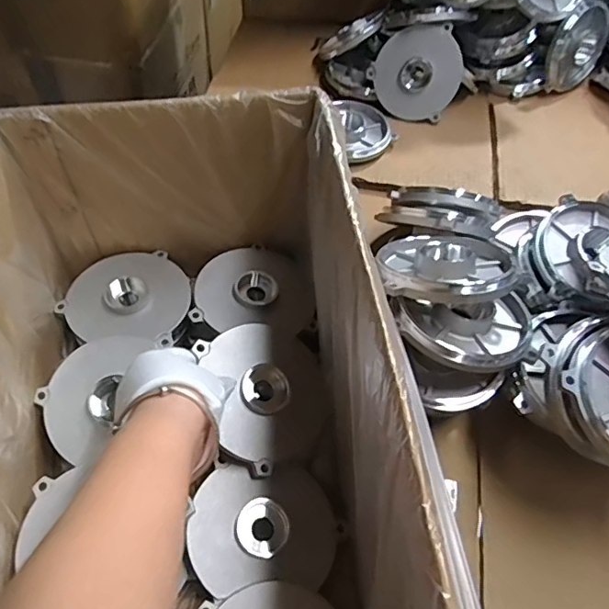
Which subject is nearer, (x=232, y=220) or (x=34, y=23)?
(x=232, y=220)

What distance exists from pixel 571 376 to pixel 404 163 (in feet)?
1.323

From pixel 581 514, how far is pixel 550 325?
6.31 inches

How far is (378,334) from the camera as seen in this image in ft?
0.932

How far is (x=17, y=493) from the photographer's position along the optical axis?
1.205ft

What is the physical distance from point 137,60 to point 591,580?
1273 mm

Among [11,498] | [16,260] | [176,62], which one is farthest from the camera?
[176,62]

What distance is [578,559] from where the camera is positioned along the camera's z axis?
16.78 inches

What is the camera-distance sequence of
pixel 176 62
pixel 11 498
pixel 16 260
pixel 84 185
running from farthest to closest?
pixel 176 62 > pixel 84 185 > pixel 16 260 > pixel 11 498

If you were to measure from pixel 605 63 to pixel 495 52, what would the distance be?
6.62 inches

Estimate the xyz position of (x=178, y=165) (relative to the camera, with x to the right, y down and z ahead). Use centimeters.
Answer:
(-10.6, -11.6, 44.4)

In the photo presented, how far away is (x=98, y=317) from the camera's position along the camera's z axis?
466 mm

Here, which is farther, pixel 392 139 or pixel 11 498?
pixel 392 139

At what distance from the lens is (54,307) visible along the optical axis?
470mm

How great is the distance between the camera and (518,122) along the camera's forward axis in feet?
2.532

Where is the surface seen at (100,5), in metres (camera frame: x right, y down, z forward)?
(-0.433, -0.630, 1.124)

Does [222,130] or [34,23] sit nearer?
[222,130]

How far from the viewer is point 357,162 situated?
70.0 centimetres

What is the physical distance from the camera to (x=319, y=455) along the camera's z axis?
0.438 metres

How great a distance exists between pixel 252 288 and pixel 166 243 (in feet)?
0.333

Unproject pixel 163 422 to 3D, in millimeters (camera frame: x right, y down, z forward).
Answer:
(-77, 64, 278)

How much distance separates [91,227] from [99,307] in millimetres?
77

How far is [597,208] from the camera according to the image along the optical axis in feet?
1.812
